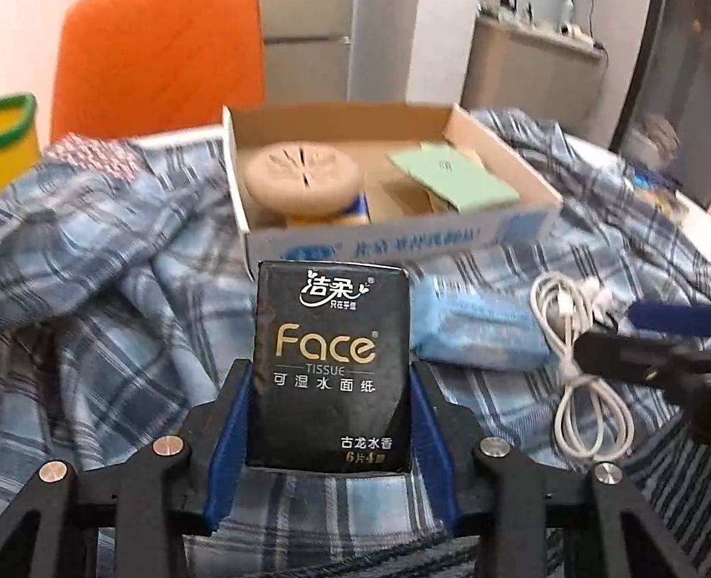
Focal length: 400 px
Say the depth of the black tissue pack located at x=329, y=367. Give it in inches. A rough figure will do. 4 inches
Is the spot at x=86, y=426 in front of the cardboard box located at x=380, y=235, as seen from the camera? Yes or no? yes
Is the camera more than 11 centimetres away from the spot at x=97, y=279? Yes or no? yes
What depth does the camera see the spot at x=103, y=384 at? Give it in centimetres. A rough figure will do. 16 centimetres
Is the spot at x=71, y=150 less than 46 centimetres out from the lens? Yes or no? yes
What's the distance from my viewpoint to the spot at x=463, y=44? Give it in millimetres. 1147 millimetres
